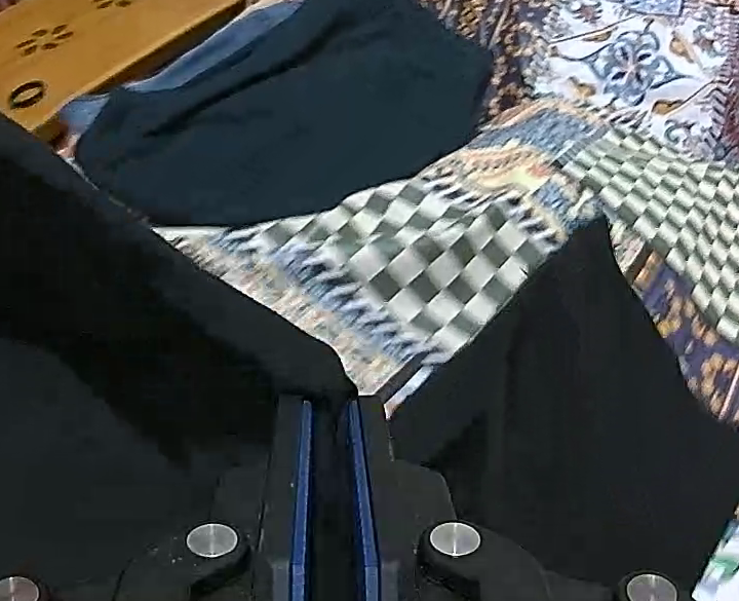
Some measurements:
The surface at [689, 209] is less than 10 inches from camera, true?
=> Nope
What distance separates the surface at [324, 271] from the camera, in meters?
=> 0.328 meters
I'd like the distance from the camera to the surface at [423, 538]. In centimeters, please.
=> 8.2 centimeters
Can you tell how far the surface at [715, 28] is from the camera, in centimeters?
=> 57.1 centimeters
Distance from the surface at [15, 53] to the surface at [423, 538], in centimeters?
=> 82.4 centimeters
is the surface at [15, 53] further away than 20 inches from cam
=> Yep
